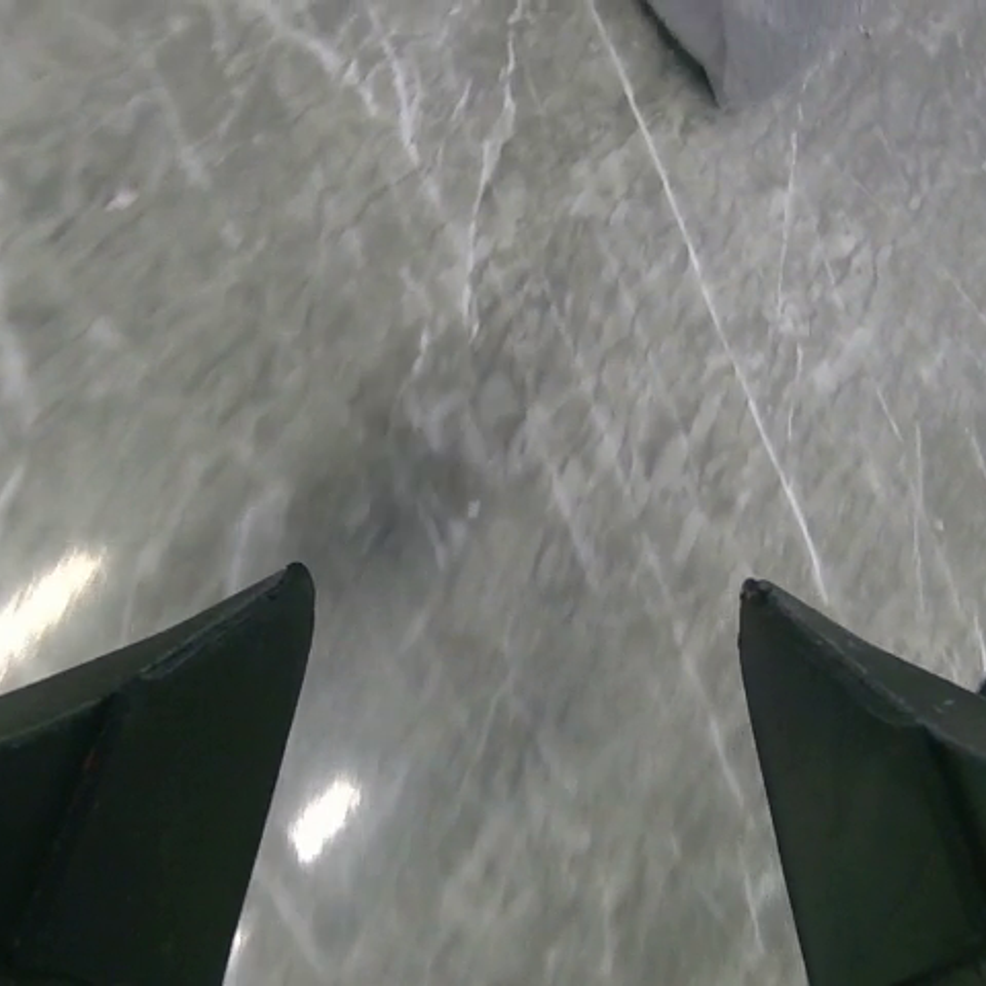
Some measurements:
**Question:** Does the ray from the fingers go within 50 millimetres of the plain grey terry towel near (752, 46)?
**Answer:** nope

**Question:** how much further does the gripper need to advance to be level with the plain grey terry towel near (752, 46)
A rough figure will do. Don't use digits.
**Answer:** three hundred twenty-eight millimetres

